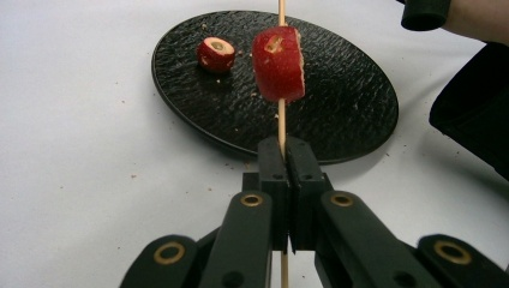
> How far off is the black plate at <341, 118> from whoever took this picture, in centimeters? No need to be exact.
21 cm
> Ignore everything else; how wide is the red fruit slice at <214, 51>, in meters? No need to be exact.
0.03 m
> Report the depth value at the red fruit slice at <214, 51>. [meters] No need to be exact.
0.21 m
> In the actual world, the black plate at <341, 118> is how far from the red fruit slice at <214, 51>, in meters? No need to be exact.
0.12 m
